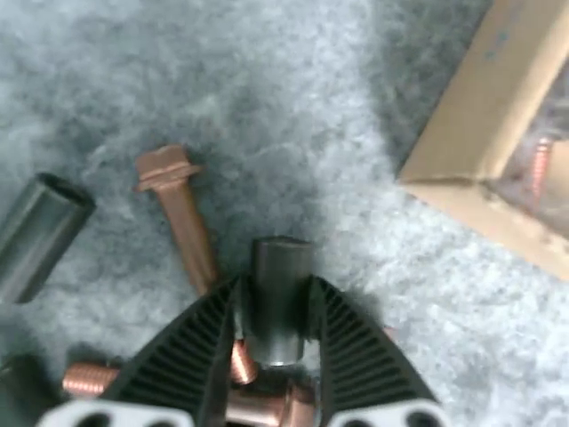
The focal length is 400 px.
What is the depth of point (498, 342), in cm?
13.2
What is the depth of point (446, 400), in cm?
13.2
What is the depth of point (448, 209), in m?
0.117
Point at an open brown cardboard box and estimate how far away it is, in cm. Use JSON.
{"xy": [471, 133], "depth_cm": 9.3}
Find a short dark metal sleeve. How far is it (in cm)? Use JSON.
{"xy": [280, 268], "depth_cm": 11.0}
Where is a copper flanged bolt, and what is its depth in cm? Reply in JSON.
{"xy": [180, 223], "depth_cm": 11.5}
